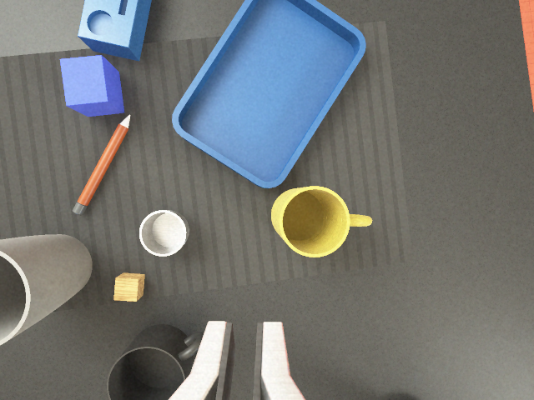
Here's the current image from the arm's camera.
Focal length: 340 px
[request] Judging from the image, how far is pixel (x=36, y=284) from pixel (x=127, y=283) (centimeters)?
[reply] ~11 centimeters
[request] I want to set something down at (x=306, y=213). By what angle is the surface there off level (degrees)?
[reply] ~0°
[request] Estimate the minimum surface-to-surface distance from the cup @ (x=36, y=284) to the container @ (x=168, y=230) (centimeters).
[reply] ~7 centimeters
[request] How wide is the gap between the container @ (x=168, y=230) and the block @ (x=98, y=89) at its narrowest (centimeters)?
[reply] ~13 centimeters
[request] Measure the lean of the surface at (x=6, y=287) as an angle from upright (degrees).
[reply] ~4°
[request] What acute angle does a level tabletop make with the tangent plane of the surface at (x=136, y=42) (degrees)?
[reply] ~90°
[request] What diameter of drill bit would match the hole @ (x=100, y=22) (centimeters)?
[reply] ~3 centimeters
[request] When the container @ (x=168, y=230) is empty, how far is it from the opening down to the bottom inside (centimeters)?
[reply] ~4 centimeters
